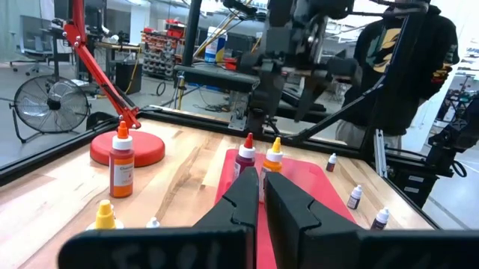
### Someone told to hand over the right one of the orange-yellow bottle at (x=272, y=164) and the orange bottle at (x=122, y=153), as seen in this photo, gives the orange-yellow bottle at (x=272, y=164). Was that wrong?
No.

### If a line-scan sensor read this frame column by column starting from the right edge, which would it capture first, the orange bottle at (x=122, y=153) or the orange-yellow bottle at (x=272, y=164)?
The orange-yellow bottle.

